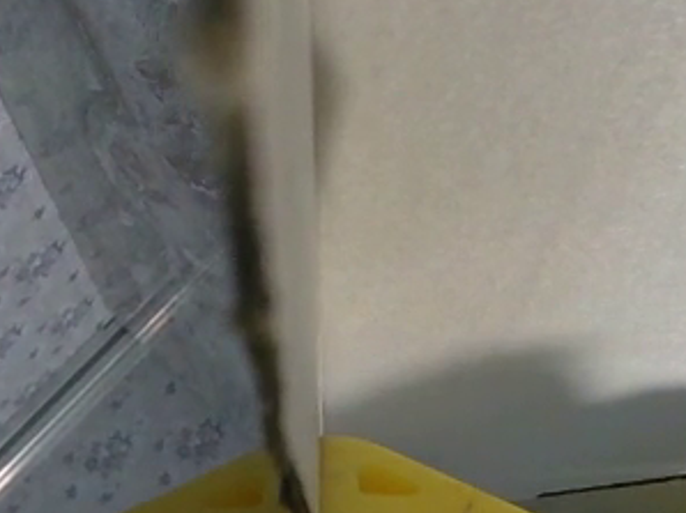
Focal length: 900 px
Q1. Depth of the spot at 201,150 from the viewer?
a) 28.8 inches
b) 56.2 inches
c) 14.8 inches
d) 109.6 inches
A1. c) 14.8 inches

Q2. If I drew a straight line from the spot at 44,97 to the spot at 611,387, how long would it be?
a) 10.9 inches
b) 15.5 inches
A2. b) 15.5 inches

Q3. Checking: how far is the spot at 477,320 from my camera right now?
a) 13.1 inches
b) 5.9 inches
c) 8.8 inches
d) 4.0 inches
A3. b) 5.9 inches

